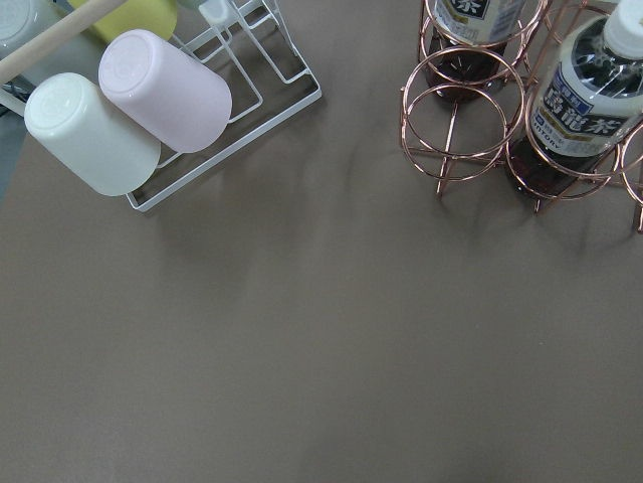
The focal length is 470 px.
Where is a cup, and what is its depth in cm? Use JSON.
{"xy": [94, 140], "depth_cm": 34.9}
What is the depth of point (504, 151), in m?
0.43
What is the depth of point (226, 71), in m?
0.50
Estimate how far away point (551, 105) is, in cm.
29.6
